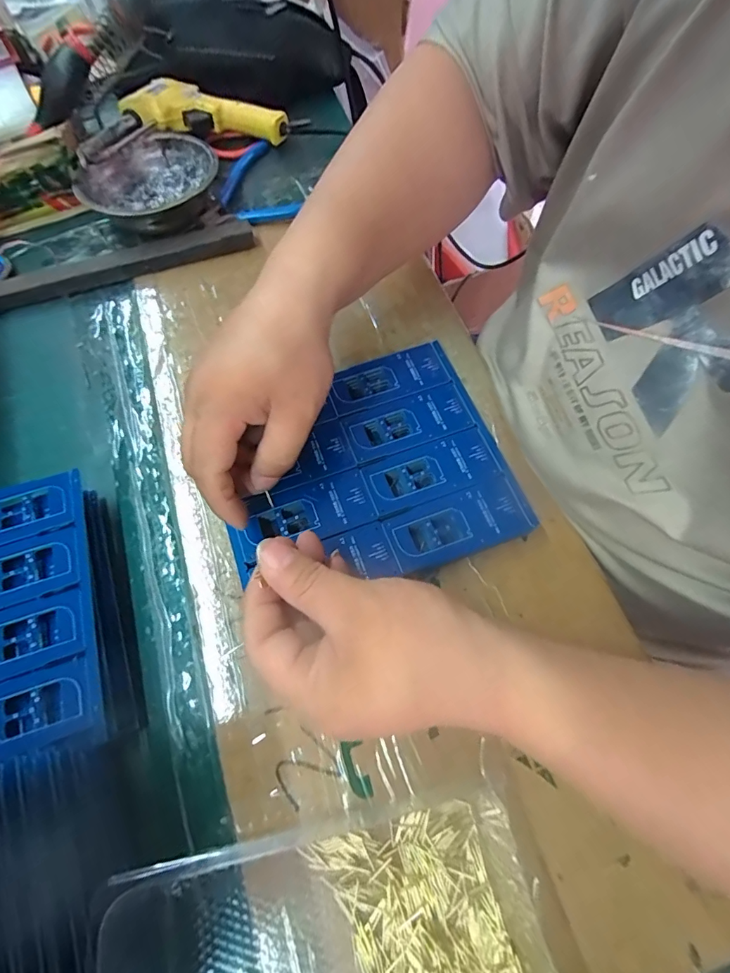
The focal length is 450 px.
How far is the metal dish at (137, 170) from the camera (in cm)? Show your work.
Endpoints: (89, 208), (209, 146)
Physical size ≈ 13.0 cm
Apparent size = √((209 - 89)² + (208 - 146)²) = 135 px
Depth = focal length · physical size / apparent size = 450 · 13.0 / 135 = 43.3 cm
